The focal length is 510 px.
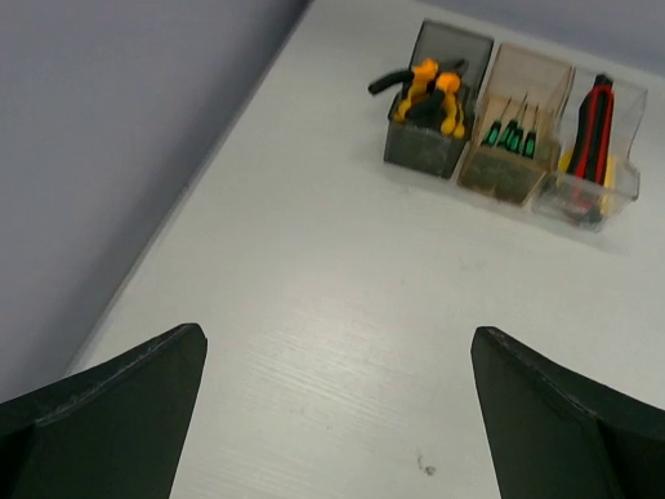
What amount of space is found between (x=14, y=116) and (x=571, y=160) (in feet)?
1.590

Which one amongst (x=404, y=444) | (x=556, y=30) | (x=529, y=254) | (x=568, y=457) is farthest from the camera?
(x=556, y=30)

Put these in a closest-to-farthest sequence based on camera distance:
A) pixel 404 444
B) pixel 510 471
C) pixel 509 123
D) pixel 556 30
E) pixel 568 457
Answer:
pixel 568 457 → pixel 510 471 → pixel 404 444 → pixel 509 123 → pixel 556 30

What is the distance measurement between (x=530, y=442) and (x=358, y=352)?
0.328m

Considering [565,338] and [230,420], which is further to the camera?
[565,338]

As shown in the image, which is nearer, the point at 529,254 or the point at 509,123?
the point at 529,254

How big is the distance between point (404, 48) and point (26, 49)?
0.433 metres

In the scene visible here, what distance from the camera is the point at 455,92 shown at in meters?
0.497

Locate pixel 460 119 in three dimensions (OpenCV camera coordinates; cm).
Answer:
(12.2, -12.3, 47.9)

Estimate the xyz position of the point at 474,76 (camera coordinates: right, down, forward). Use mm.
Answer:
(152, -183, 538)

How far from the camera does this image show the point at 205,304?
17.38 inches

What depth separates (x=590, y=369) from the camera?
1.379 feet

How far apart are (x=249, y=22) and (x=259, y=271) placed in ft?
1.034

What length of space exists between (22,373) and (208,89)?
327 mm

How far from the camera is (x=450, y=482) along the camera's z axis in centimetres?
37.1

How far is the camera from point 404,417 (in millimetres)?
396

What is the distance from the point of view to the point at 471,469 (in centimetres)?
37.6

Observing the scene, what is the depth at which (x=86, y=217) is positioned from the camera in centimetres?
42.3

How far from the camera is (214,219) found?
0.488 meters

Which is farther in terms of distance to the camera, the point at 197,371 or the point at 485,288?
the point at 485,288

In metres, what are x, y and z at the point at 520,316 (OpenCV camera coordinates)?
(0.170, 0.061, 0.445)

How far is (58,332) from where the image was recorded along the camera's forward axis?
0.426 m

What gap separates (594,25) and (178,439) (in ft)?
2.333
